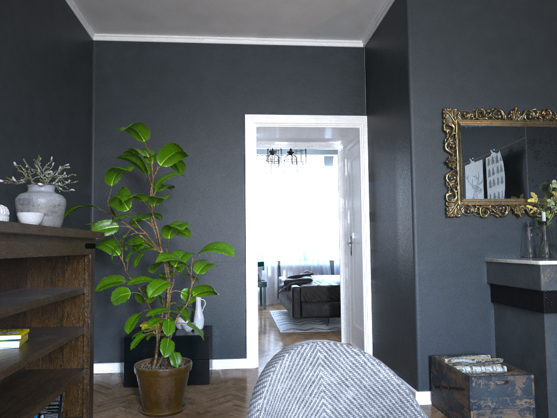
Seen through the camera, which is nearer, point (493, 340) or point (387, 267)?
point (493, 340)

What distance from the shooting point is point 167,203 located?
4.33 m

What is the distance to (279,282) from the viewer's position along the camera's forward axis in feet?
25.6

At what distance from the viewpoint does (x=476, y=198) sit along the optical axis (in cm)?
337

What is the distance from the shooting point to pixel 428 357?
3290 mm

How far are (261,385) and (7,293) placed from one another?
1.91 m

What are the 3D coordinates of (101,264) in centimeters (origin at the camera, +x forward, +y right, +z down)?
(424, -156, 42)

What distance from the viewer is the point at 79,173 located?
12.9 feet

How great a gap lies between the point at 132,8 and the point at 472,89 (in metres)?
2.71

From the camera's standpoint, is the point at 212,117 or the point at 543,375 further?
the point at 212,117

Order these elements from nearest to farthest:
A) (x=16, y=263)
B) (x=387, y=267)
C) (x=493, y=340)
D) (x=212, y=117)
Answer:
(x=16, y=263)
(x=493, y=340)
(x=387, y=267)
(x=212, y=117)

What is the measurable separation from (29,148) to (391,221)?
2614 mm

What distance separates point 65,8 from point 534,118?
356cm

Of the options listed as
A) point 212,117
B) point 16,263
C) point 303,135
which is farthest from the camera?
point 303,135

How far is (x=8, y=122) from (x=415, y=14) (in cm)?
276

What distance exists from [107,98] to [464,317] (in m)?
3.47

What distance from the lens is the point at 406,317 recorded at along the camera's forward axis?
11.5 ft

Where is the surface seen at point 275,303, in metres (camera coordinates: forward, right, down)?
(8.86, -0.05, 1.60)

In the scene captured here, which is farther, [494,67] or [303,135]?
[303,135]

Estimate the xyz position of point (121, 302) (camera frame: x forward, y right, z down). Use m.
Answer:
(3.20, -1.04, 0.57)

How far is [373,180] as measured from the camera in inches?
169

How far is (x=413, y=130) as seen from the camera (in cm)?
338

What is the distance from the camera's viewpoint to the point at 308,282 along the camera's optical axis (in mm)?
6429
